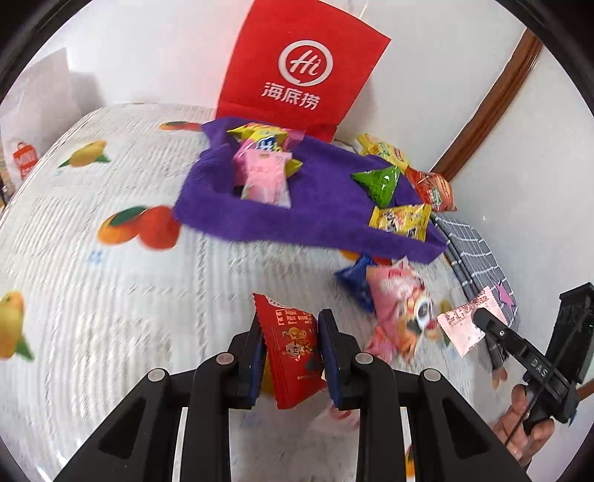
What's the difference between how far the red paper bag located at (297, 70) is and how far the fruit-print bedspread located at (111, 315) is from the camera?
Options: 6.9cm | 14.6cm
14.6cm
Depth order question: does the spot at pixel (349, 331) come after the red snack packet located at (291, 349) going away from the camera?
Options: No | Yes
Yes
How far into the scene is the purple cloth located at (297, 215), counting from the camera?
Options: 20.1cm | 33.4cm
20.1cm
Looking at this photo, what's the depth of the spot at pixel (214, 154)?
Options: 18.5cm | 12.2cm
18.5cm
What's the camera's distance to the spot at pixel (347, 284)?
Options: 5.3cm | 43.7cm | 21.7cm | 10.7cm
21.7cm
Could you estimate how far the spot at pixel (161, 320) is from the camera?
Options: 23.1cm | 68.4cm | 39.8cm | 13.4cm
13.4cm
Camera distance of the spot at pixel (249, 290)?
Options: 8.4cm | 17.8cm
17.8cm
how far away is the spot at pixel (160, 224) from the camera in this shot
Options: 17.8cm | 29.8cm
17.8cm
